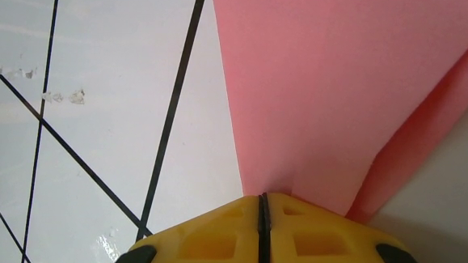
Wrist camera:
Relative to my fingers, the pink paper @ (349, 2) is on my right.
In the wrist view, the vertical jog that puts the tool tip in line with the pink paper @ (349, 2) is two inches up.
